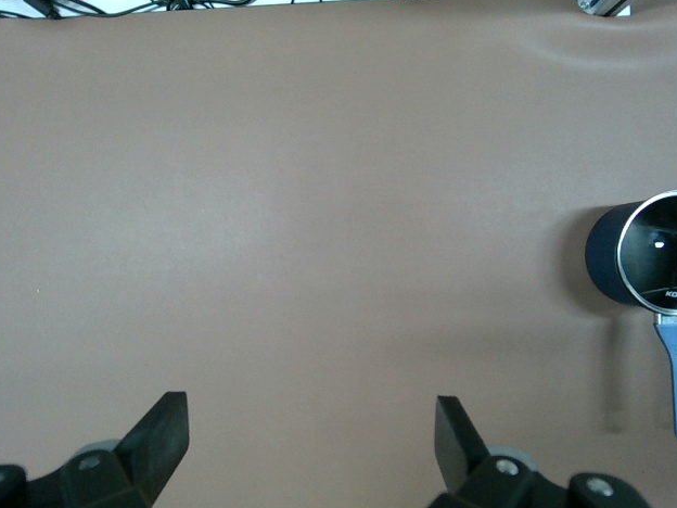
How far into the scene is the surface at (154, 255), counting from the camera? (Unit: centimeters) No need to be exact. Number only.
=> 66
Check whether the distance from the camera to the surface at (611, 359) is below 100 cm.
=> yep
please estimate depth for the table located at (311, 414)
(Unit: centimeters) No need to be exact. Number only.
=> 65
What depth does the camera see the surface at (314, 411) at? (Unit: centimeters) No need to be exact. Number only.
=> 65
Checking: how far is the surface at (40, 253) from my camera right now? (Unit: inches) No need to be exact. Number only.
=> 26
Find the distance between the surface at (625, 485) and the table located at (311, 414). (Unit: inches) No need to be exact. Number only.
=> 24
